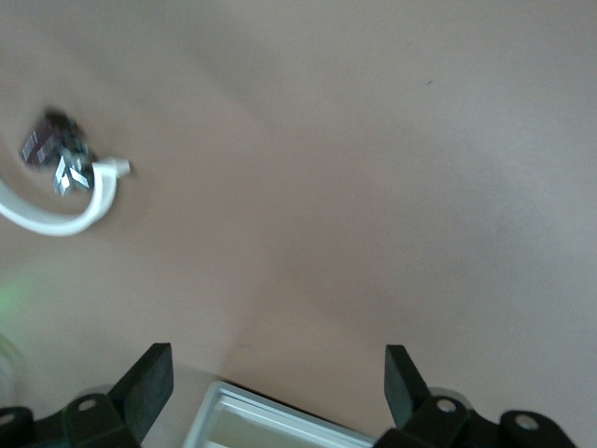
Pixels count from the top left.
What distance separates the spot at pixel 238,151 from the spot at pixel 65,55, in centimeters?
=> It comes to 17.9 cm.
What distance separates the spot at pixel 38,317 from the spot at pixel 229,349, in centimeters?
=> It comes to 27.8 cm.
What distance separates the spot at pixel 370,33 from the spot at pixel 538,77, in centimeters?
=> It comes to 14.0 cm.
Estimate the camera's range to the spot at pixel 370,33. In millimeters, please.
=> Looks like 291 mm.
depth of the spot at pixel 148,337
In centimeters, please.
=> Close to 49.7 cm.
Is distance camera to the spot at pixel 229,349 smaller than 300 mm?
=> No
